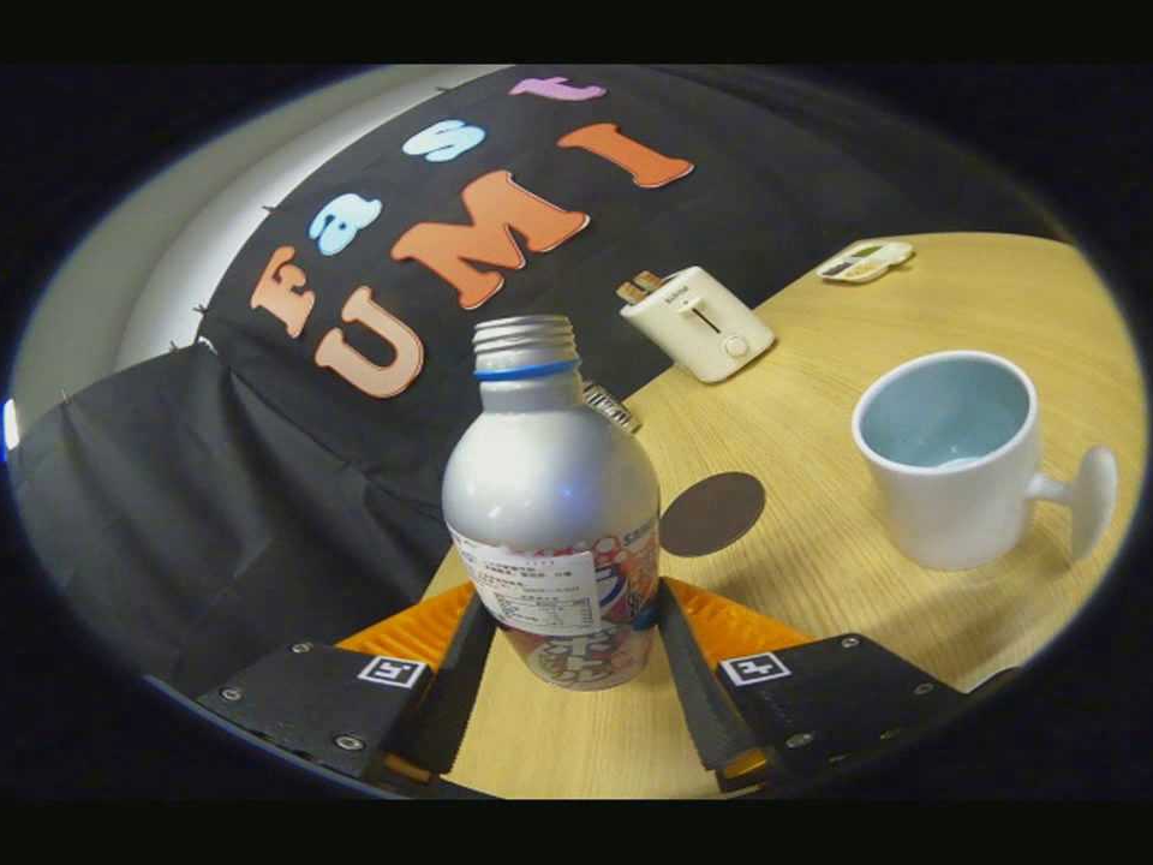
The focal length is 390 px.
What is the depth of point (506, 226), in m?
0.698
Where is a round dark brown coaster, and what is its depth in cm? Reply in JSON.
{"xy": [711, 513], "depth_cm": 27.0}
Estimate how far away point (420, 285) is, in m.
0.802
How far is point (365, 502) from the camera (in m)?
1.077
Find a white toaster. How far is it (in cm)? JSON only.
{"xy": [700, 322], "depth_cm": 41.7}
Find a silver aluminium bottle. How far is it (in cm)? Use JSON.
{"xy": [554, 517], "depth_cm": 9.1}
